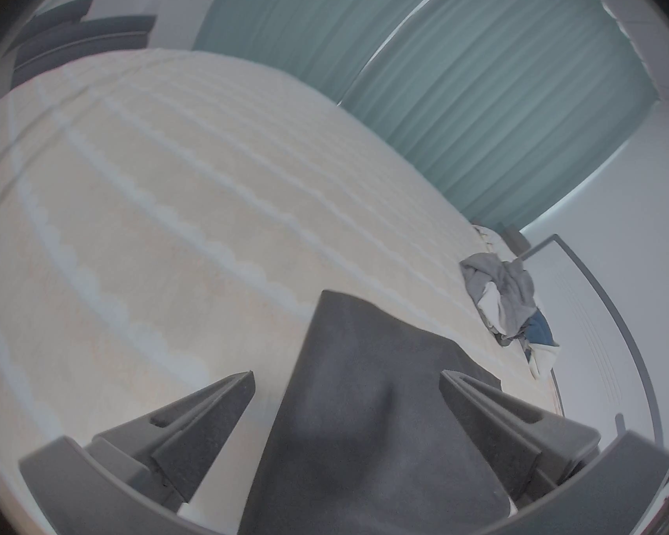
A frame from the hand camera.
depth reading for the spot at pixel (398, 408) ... 12.5 centimetres.
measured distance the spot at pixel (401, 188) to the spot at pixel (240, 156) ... 43.6 centimetres.
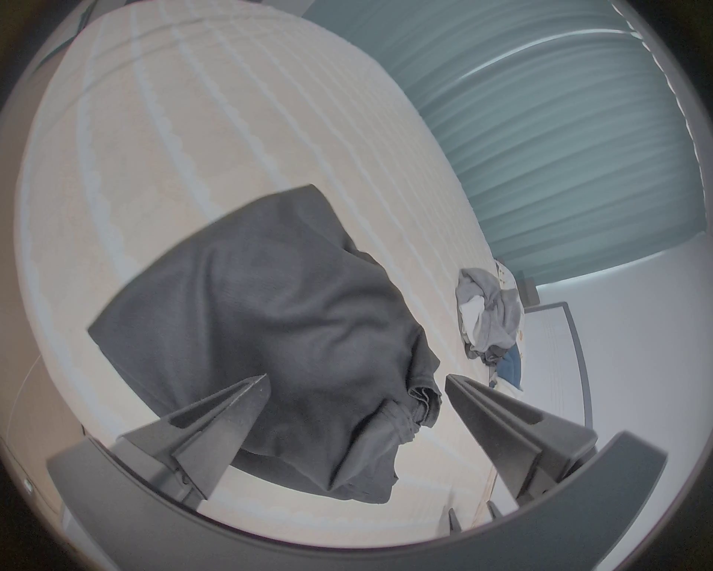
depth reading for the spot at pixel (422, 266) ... 32.8 centimetres.
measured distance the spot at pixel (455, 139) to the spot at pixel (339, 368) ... 161.2 centimetres.
